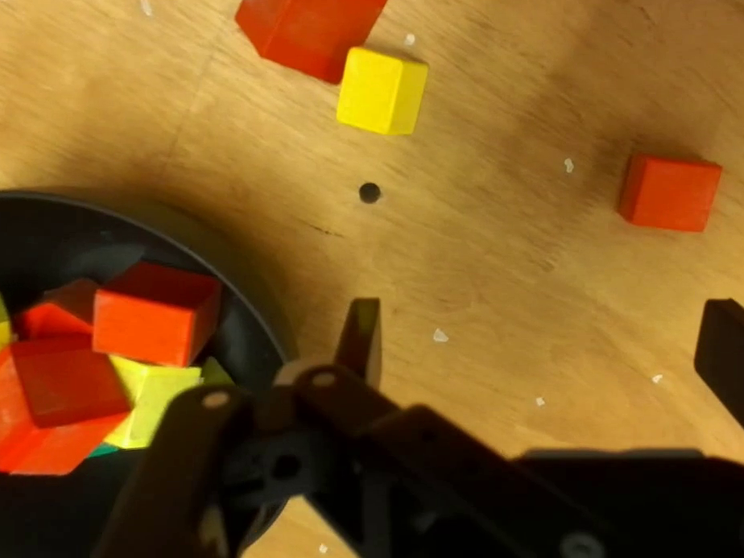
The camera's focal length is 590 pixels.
If the picture were gradually cropped from its right side, which of the yellow block at column 385, row 80 or the large red block at column 52, row 402 would survive longer?
the large red block
From which side of the photo should a sideways-moving cover start so that the large red block at column 52, row 402 stays visible longer than the yellow block at column 385, row 80, left or right?
right
